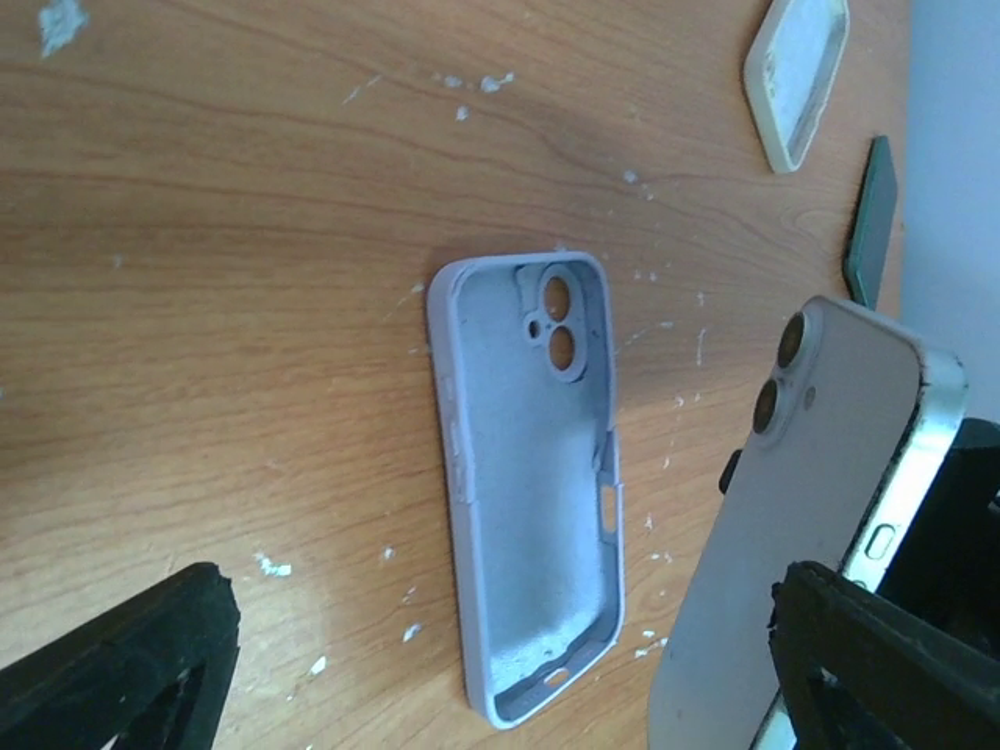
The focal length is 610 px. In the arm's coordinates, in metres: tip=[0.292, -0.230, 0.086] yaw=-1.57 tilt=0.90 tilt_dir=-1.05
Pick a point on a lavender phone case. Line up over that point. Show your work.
Lavender phone case: pixel (532, 486)
Spot straight below the gripper: (272, 516)
Gap right in the image: about 0.091 m
Gap up in the image: about -0.007 m, ignoring height (the point only appears above the landing spot because of the viewpoint)
Image right, in the arm's axes = (cos(yaw), sin(yaw)) = (cos(-1.57), sin(-1.57)) = (0.001, -1.000)
Image up, in the arm's axes = (-sin(yaw), cos(yaw)) = (1.000, 0.001)
Move = gap right * image right + gap up * image up = 0.091 * (0.001, -1.000) + (-0.007) * (1.000, 0.001) = (-0.007, -0.091) m
New position = tip + move = (0.292, -0.230) + (-0.007, -0.091) = (0.285, -0.321) m
Length of the move = sqrt((-0.007)^2 + (-0.091)^2) = 0.091 m
Lined up before moving (within 0.02 m)? 0.091 >= 0.02, so no
